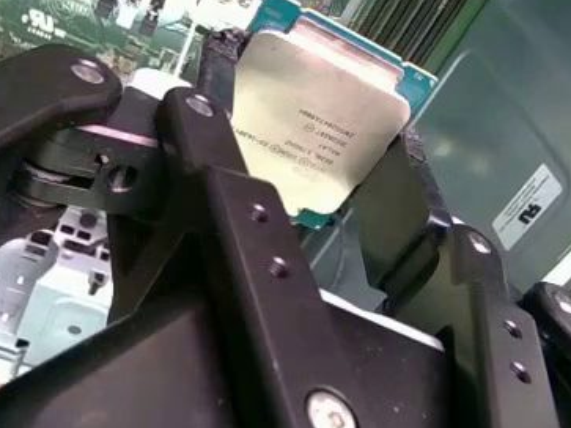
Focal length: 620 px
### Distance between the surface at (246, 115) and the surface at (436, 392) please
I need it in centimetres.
8.1

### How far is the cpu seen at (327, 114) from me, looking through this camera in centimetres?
14.8

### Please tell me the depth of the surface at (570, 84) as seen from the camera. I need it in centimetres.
22.1

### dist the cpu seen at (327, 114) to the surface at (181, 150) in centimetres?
5.8

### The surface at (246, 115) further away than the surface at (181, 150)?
yes

